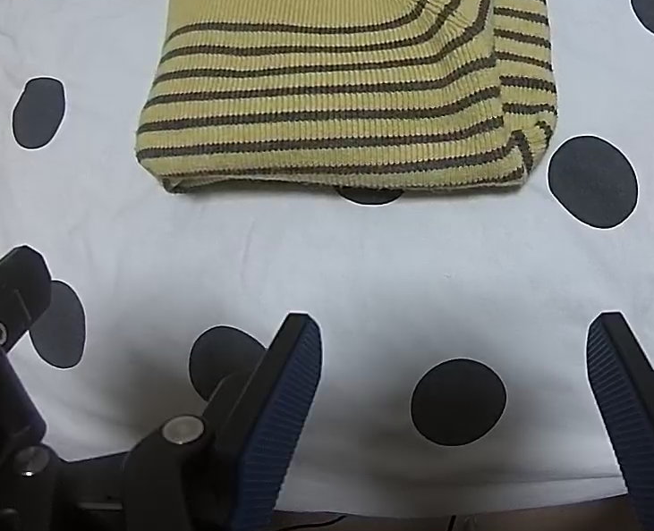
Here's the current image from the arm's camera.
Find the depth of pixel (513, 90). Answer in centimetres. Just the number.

29.9

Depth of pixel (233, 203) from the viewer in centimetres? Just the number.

35.5

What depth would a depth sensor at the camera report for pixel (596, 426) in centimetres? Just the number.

31.8

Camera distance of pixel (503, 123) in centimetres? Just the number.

28.4

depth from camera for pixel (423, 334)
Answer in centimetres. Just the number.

32.5

